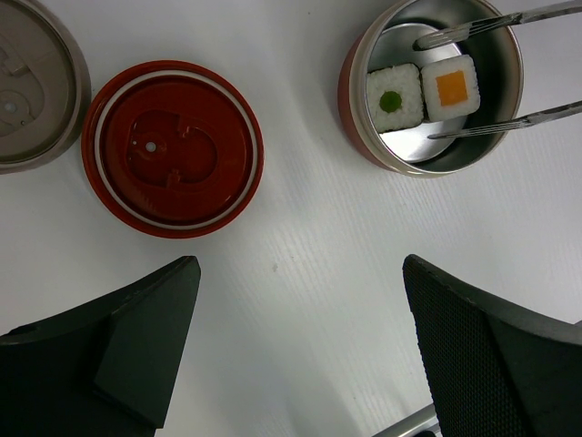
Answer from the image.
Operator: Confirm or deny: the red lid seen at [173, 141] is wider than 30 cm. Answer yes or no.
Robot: No.
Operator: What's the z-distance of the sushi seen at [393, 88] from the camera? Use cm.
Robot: 23.2 cm.
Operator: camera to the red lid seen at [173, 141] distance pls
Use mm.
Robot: 244 mm.
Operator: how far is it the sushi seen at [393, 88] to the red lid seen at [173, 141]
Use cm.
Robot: 15.2 cm.
